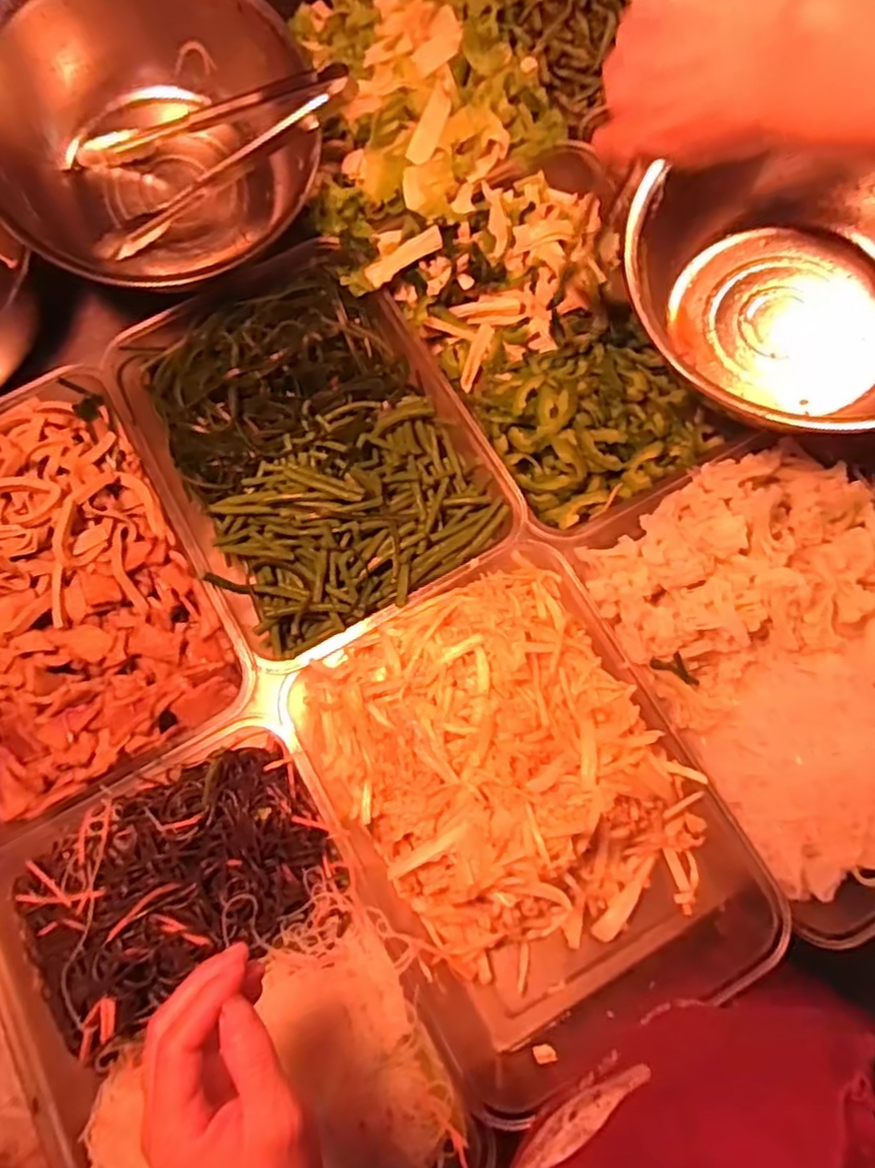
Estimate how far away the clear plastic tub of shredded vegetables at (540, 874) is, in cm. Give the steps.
Edges: (385, 619), (636, 1022)
True span: about 36.1 cm
Span in the image = sqrt((636 - 385)^2 + (1022 - 619)^2) = 475 px
Focal length: about 650 px
Distance = focal length * true span / span in the image = 650 * 36.1 / 475 = 49.4 cm
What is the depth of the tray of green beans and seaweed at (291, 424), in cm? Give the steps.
Edges: (212, 288), (395, 604)
True span: about 32.4 cm
Span in the image = sqrt((395 - 212)^2 + (604 - 288)^2) = 365 px
Distance = focal length * true span / span in the image = 650 * 32.4 / 365 = 57.7 cm
